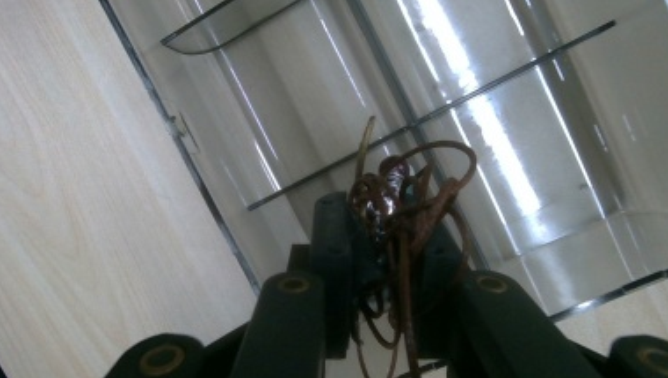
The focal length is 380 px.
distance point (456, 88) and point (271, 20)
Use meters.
0.072 meters

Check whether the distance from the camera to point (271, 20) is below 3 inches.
No

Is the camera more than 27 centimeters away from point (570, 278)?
No

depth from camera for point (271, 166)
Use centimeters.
14.8 centimeters

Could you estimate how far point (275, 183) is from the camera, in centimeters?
14.9 centimeters

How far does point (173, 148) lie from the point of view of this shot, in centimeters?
15.1 centimeters

